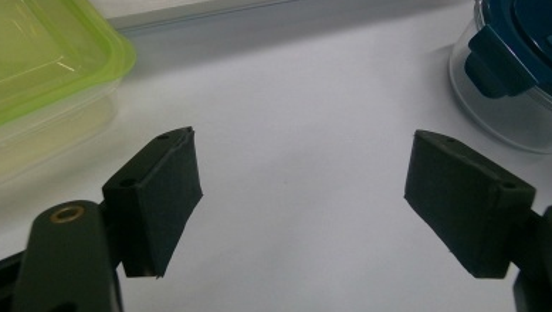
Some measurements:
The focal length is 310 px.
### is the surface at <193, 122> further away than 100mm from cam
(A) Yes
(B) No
(A)

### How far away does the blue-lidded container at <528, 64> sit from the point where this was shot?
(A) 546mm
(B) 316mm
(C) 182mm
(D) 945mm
(C)

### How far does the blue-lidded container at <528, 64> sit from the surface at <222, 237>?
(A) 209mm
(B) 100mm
(A)

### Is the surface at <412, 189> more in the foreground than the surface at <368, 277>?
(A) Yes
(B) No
(A)

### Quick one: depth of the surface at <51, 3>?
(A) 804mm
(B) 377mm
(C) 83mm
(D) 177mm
(D)

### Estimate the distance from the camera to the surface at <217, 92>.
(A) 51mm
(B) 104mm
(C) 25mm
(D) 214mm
(D)

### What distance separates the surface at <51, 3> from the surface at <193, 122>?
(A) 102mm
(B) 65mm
(A)

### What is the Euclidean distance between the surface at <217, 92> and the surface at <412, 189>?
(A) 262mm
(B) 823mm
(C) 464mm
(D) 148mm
(D)

